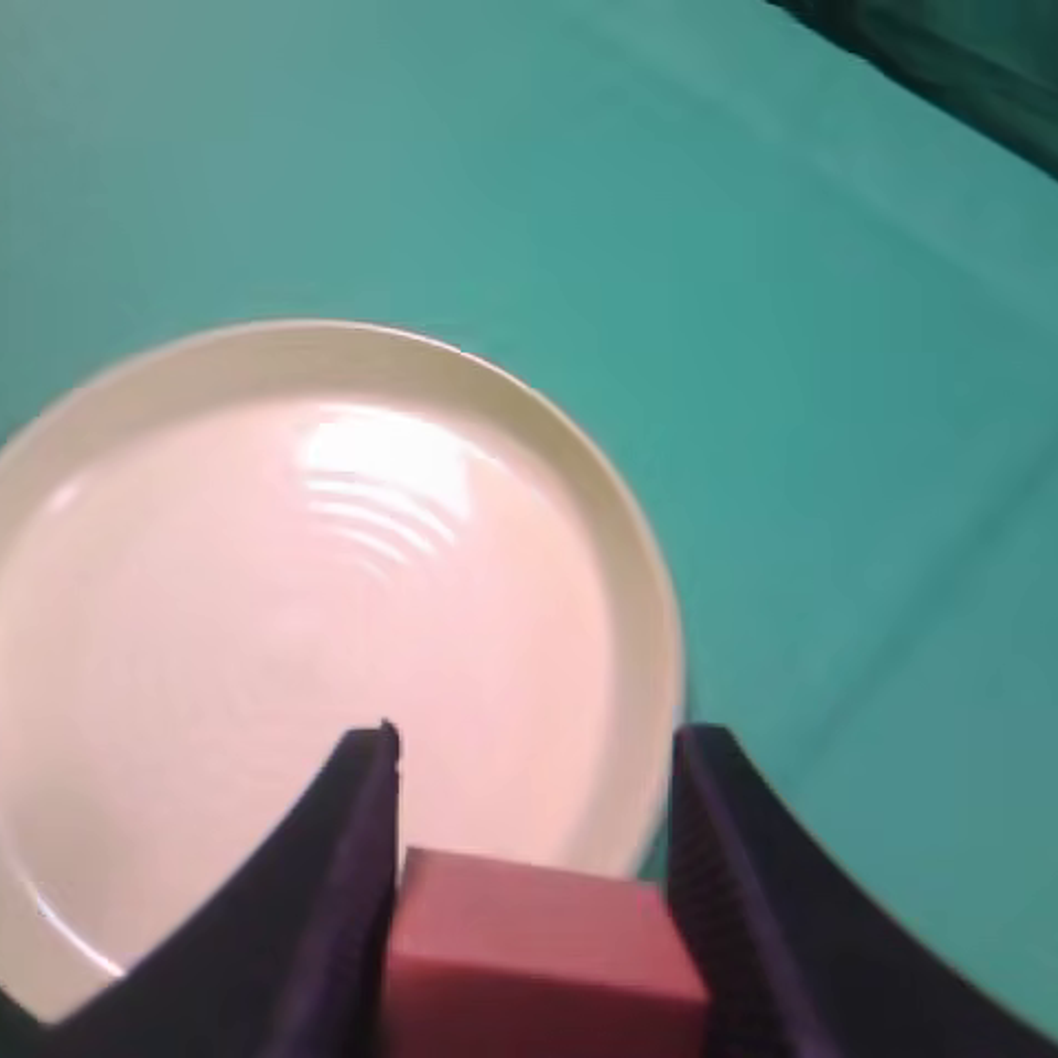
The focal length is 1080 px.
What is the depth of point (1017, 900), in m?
0.259
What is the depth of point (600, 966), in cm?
8.6
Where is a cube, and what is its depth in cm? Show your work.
Position in the image: (514, 959)
Edge pixels: (386, 954), (686, 954)
Size in the image = 686 - 386 = 300 px
Real size ≈ 2.5 cm
Depth = focal length × real size / size in the image = 1080 × 2.5 / 300 = 9.0 cm
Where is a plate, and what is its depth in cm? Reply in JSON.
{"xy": [283, 534], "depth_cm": 29.3}
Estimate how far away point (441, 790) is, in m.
0.258
